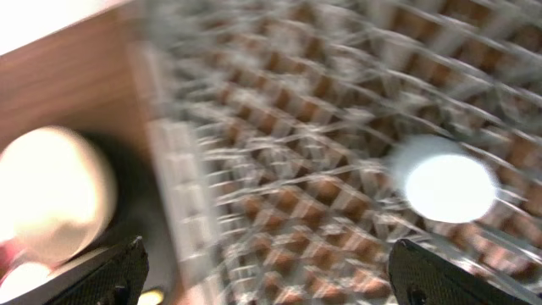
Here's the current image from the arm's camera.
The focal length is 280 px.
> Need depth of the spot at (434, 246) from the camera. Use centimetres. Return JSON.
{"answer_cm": 32.6}
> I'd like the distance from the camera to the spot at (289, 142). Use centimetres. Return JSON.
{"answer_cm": 37.4}
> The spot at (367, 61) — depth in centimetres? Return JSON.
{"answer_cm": 34.9}
